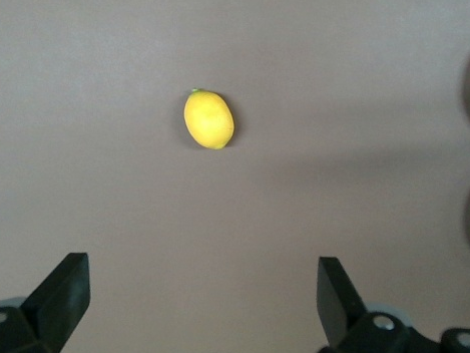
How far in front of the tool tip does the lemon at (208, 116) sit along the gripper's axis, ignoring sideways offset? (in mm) 368 mm
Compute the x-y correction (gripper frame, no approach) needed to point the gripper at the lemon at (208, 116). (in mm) left by 17 mm; up by 46 mm
